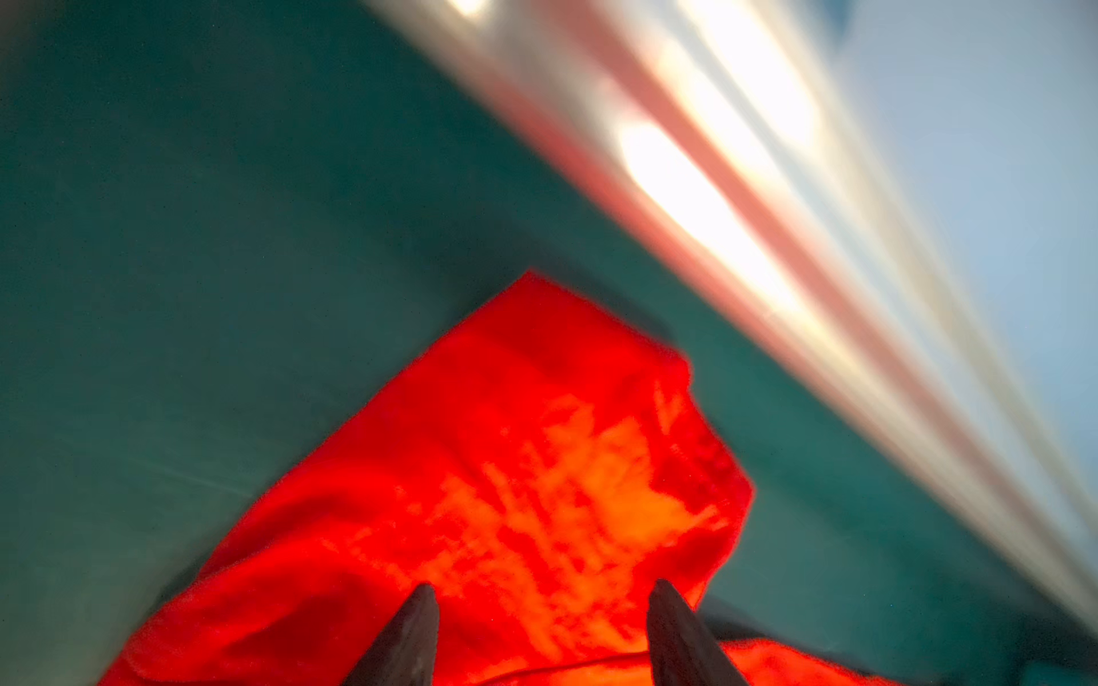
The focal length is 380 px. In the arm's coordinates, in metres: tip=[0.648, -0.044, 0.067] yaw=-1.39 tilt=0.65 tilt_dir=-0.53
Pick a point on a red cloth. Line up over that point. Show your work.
Red cloth: pixel (532, 477)
Where the gripper would land: (480, 518)
Error right in the image ≈ 0.020 m
Error up in the image ≈ 0.012 m
Image right, in the arm's axes = (cos(yaw), sin(yaw)) = (cos(-1.39), sin(-1.39)) = (0.180, -0.984)
Image up, in the arm's axes = (-sin(yaw), cos(yaw)) = (0.984, 0.180)
Move = error right × image right + error up × image up = 0.020 × (0.180, -0.984) + 0.012 × (0.984, 0.180) = (0.015, -0.018) m
Goal = tip + move = (0.648, -0.044) + (0.015, -0.018) = (0.663, -0.062) m
Length of the move = √(0.015² + (-0.018)²) = 0.023 m
Lined up before the move (within 0.02 m)? 0.023 ≥ 0.02, so no
